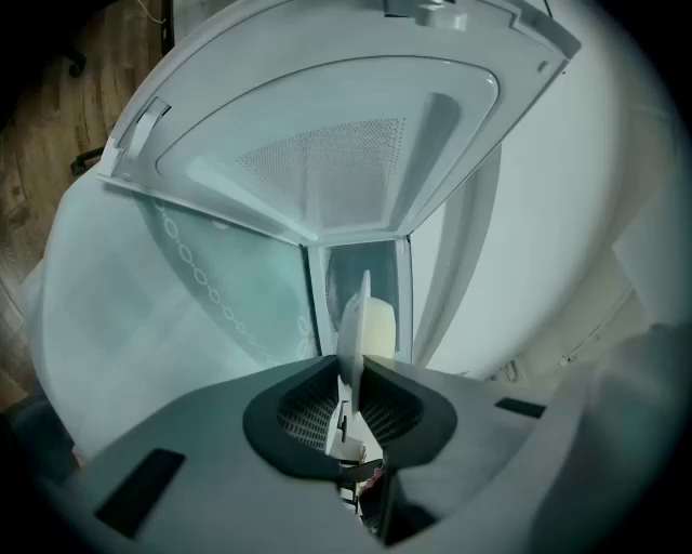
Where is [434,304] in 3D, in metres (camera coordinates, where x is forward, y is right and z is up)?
(1.059, 0.612, -0.198)

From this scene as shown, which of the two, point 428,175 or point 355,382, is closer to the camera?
point 355,382

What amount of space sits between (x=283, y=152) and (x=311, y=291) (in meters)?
0.358

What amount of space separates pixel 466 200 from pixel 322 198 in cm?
86.7

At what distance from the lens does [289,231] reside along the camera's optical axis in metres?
0.243

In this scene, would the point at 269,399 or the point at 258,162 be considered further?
the point at 258,162

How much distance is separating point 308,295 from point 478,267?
0.860m

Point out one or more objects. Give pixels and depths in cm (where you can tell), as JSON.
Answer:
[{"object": "plate", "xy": [354, 324]}, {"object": "swung-out door", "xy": [323, 142], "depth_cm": 9.0}]

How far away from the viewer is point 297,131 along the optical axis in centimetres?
7.6

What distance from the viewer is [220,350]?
0.143m

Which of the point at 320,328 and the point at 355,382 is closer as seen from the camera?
the point at 355,382

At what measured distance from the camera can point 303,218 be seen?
0.723 ft

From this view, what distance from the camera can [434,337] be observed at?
3.922 ft

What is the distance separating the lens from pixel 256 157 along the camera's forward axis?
0.090m

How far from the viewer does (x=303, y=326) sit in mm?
372

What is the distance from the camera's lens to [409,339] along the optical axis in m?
0.376

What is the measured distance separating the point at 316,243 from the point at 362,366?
31.3 centimetres

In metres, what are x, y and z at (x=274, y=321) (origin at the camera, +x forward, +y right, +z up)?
(0.257, -0.123, -0.077)
